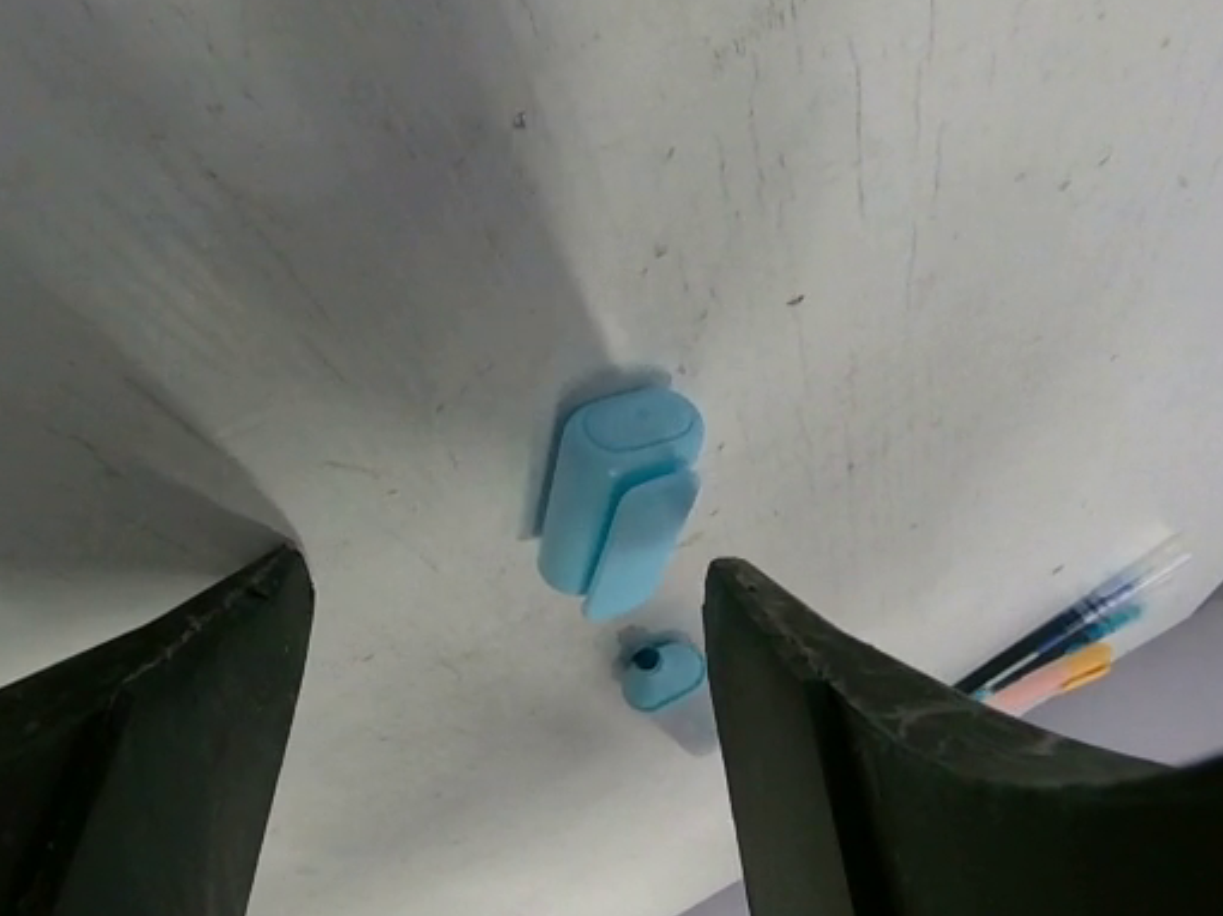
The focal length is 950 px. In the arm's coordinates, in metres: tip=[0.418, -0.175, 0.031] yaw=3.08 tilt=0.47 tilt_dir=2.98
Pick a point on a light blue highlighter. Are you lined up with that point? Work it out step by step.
Light blue highlighter: at (627, 483)
Going straight down, the gripper lands at: (463, 504)
Error right in the image ≈ 0.020 m
Error up in the image ≈ 0.013 m
Image right, in the arm's axes = (cos(yaw), sin(yaw)) = (cos(3.08), sin(3.08)) = (-0.998, 0.062)
Image up, in the arm's axes = (-sin(yaw), cos(yaw)) = (-0.062, -0.998)
Move = error right · image right + error up · image up = 0.020 · (-0.998, 0.062) + 0.013 · (-0.062, -0.998) = (-0.021, -0.012) m
Target = tip + move = (0.418, -0.175) + (-0.021, -0.012) = (0.397, -0.187) m
Length of the move = √((-0.021)² + (-0.012)²) = 0.024 m
Lined up (within 0.02 m)? 0.024 ≥ 0.02, so no
